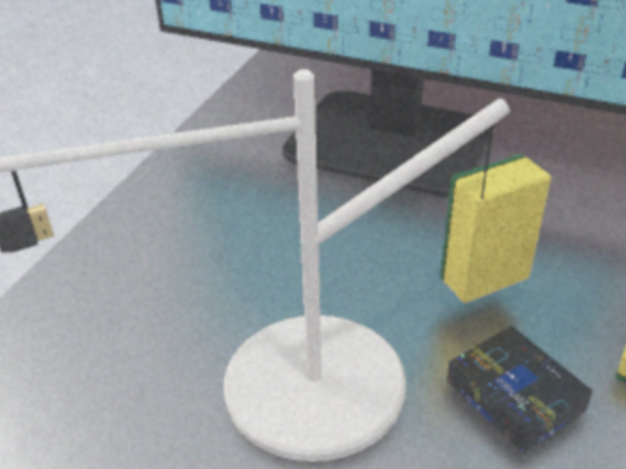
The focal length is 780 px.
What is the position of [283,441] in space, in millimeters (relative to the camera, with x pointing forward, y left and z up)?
(579, 23, -156)

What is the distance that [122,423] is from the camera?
614 millimetres

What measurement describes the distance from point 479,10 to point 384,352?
0.368 meters

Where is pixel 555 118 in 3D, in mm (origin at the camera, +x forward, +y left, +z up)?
(964, -299, 142)

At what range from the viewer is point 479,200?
604mm

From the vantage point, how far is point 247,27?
2.997 ft

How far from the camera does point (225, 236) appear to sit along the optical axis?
0.798 metres

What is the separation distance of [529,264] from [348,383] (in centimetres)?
19.7

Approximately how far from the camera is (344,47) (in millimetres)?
876

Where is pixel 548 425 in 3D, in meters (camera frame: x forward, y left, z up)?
(0.579, -0.177, -0.144)

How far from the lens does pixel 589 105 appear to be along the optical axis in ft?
2.620

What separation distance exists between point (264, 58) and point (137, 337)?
21.59 inches

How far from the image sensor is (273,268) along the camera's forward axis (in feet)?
2.483

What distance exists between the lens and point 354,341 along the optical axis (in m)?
0.658

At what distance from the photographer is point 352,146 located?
2.974ft
